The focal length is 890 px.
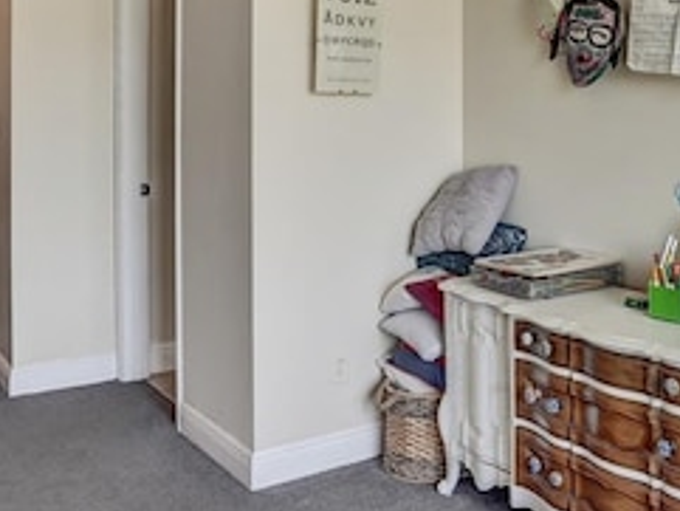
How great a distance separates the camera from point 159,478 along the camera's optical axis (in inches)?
138

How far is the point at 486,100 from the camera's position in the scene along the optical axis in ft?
11.2

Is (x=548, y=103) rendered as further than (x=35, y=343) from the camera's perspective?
No

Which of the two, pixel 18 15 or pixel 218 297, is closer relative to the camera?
pixel 218 297

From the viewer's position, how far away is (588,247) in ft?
9.88

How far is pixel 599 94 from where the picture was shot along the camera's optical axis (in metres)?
2.88

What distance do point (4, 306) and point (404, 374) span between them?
2.37 metres

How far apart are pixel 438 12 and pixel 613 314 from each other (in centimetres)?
155

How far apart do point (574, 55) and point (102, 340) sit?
114 inches

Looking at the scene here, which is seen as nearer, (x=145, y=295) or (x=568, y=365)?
(x=568, y=365)

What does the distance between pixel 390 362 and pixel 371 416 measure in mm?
246

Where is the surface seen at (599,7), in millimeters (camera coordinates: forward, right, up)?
(2763, 847, 813)

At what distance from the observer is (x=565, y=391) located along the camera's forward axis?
8.17ft

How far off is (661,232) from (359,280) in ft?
3.92

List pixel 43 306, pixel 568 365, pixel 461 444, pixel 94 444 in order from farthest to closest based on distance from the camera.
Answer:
pixel 43 306 > pixel 94 444 > pixel 461 444 > pixel 568 365

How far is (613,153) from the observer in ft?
9.37

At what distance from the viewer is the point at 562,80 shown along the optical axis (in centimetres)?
304

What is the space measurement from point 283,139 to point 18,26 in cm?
191

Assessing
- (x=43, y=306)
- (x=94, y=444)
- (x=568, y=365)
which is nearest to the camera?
(x=568, y=365)

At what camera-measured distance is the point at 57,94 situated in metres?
4.59

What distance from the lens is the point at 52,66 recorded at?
4563mm

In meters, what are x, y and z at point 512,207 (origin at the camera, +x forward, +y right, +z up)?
(3.34, 0.66, 0.18)

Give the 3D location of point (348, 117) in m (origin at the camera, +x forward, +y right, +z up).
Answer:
(3.34, 0.04, 0.52)
